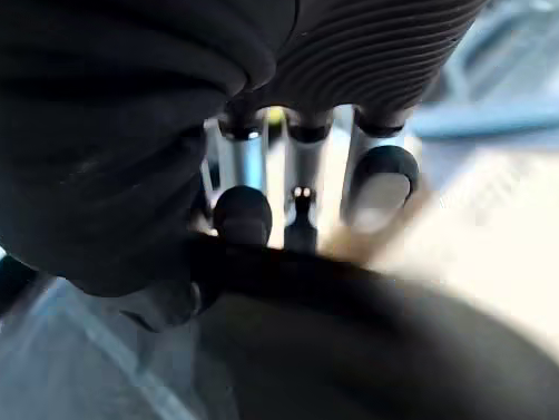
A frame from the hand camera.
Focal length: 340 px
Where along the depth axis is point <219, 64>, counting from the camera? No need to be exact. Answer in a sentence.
I'd estimate 6 centimetres.

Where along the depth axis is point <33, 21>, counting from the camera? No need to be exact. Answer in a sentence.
I'd estimate 4 centimetres.

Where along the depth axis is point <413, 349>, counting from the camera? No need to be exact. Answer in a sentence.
I'd estimate 10 centimetres.

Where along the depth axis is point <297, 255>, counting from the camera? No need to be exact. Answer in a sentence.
I'd estimate 12 centimetres.

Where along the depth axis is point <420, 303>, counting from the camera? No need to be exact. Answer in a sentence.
I'd estimate 11 centimetres.

